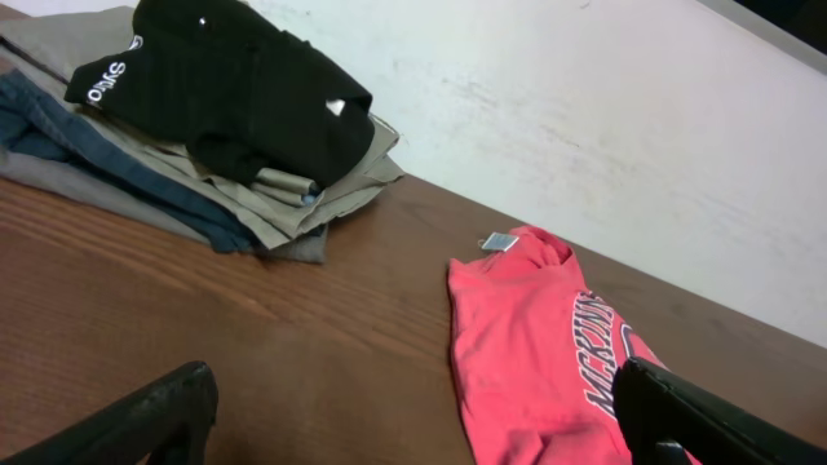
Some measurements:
Q1. For alignment with the black garment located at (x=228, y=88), would you move the gripper left or right? Return JSON.
A1. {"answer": "left"}

Q2. side-to-side offset of the fabric located at (x=544, y=340) from fingertips
I need it in inches. Return JSON. Count right as positive.
A2. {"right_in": 4.8}

Q3. Teleop check: in the wrist view, should I jog up or down to line up with the black garment, and how far? I need it in inches. Return JSON. Positive means down.
A3. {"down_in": -1.2}

